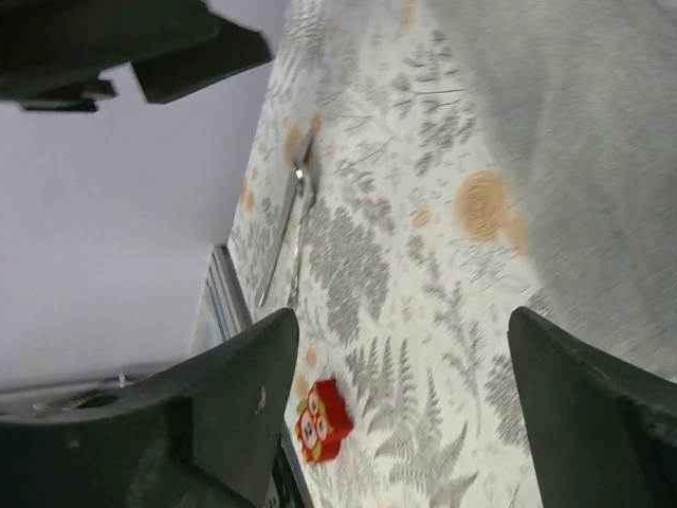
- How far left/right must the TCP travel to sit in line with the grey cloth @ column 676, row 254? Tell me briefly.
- My estimate is 9.3 cm to the right.
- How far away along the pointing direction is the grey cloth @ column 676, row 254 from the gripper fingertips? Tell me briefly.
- About 1.9 cm, forward only.
